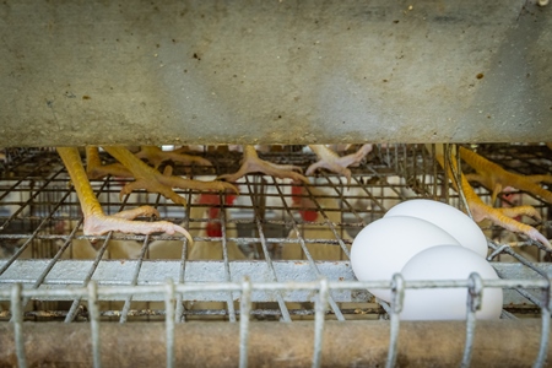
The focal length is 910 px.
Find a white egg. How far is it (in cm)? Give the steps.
Pixel: (393, 247)
Opposite edges: (352, 268), (437, 226)
Apparent size = √((437 − 352)² + (268 − 226)²) = 95 px
Real size ≈ 4.8 cm
Depth = focal length × real size / apparent size = 910 × 4.8 / 95 = 46.0 cm
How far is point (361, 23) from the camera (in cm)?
46.9
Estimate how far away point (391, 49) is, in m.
0.485
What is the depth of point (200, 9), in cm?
45.7
